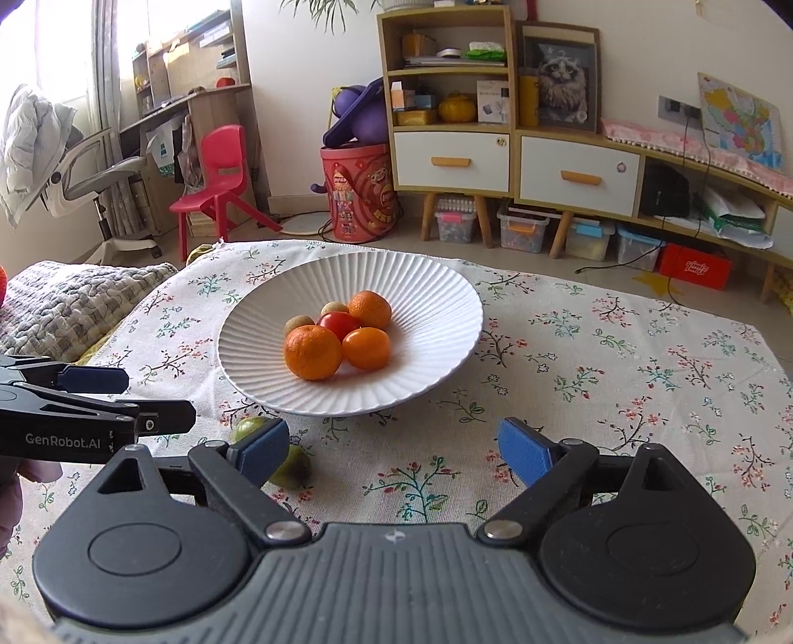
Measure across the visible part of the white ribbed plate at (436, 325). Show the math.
Real size: about 19.9 cm
Opposite edges: (220, 362), (481, 305)
Size in the image = sqrt((481 - 220)^2 + (362 - 305)^2) = 267 px
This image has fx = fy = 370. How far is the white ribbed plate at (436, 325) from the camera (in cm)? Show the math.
Depth = focal length * real size / size in the image = 370 * 19.9 / 267 = 27.6 cm
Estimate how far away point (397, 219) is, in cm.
132.7
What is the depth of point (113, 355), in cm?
32.0
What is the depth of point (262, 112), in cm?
137.8
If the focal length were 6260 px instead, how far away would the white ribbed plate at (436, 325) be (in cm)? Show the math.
Depth = focal length * real size / size in the image = 6260 * 19.9 / 267 = 466.6 cm
